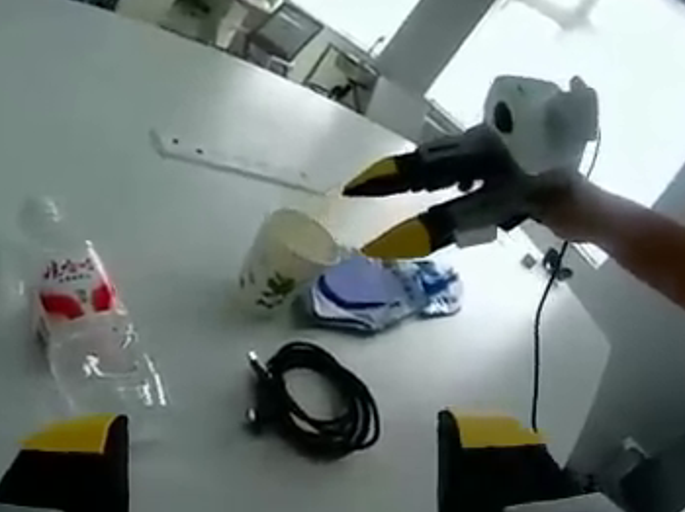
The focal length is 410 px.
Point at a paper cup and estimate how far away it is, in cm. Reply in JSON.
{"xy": [290, 260], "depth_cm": 32.4}
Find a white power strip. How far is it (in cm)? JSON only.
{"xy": [233, 161], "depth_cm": 56.5}
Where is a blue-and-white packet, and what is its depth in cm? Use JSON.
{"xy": [380, 290], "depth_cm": 49.7}
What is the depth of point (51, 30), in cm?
57.1
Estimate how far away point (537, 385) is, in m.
0.588
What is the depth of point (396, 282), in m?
0.531
